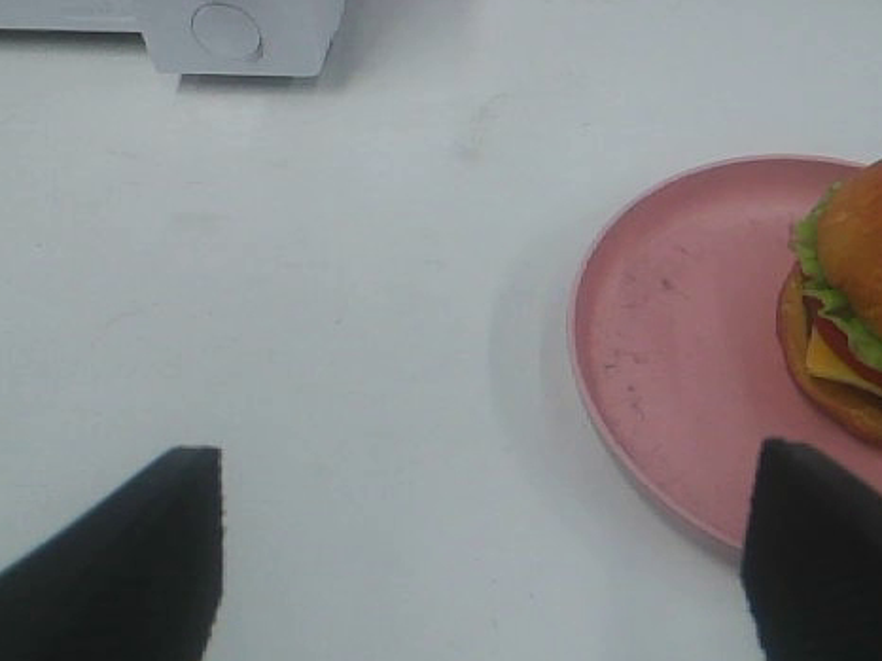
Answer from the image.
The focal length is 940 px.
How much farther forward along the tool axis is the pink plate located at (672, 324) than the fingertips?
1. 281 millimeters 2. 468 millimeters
1
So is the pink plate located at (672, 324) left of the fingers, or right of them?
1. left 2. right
2
